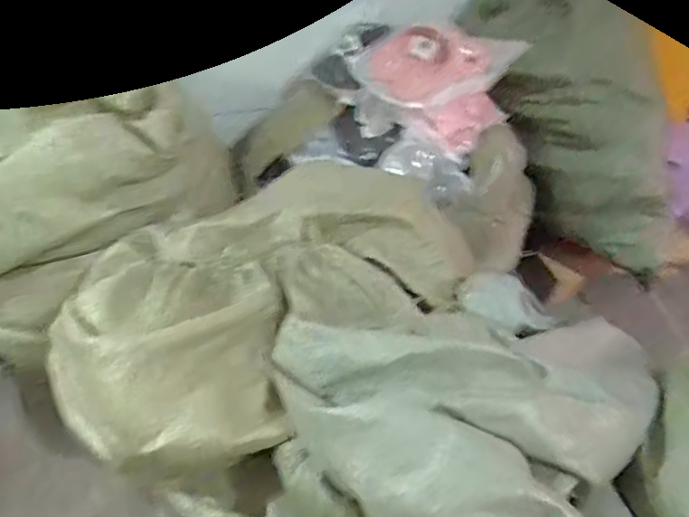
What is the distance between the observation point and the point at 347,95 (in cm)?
118.9

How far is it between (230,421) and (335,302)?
0.23m

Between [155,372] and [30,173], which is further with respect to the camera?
[30,173]

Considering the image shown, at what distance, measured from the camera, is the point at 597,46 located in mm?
1153

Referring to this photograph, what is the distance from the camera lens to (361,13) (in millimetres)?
1553

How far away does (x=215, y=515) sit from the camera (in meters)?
0.89

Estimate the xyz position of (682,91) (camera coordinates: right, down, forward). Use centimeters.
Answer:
(94.6, -46.7, 156.1)

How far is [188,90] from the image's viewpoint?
5.979ft

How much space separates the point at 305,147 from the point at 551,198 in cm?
67.6

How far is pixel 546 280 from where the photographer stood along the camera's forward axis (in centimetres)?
158.7

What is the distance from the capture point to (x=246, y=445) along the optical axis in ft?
2.38

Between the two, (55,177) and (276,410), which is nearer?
(276,410)

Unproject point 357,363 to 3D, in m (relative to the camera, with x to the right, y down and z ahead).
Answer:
(0.017, 0.137, 0.725)

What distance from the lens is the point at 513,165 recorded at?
1144mm

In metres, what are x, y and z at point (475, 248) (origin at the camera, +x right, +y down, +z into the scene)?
(0.254, -0.020, 1.082)

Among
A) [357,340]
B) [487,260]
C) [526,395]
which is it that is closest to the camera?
[526,395]

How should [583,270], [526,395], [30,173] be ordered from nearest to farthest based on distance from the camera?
[526,395] < [30,173] < [583,270]

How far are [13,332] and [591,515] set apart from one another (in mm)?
1101

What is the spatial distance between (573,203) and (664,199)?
20.3cm

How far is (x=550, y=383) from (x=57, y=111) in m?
0.91

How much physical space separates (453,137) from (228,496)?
728mm

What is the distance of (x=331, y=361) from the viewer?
727 millimetres

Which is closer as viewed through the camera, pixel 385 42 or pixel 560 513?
pixel 560 513
